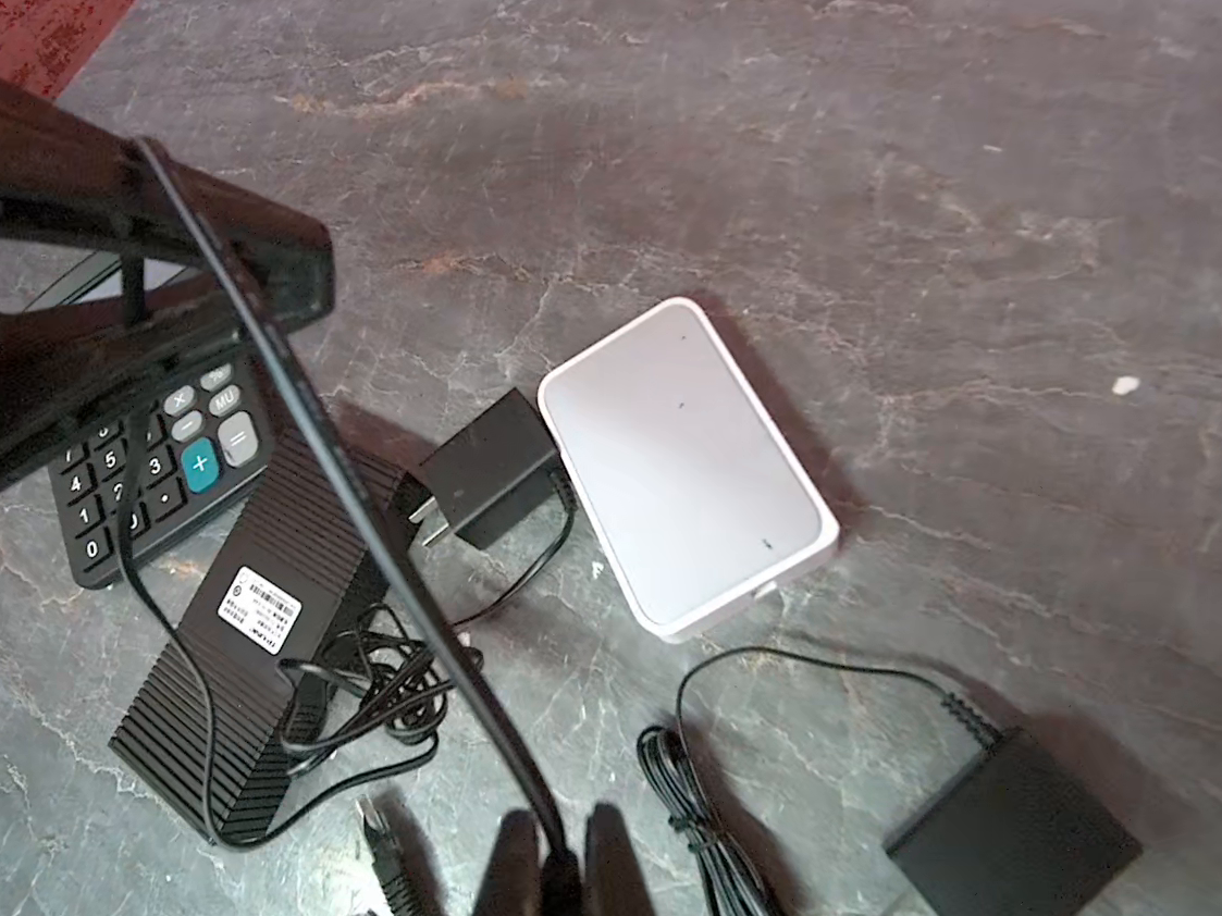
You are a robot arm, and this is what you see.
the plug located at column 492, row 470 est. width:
5.0 cm
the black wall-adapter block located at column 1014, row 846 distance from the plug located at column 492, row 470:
18.5 cm
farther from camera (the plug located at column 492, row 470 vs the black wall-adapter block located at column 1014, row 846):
The plug
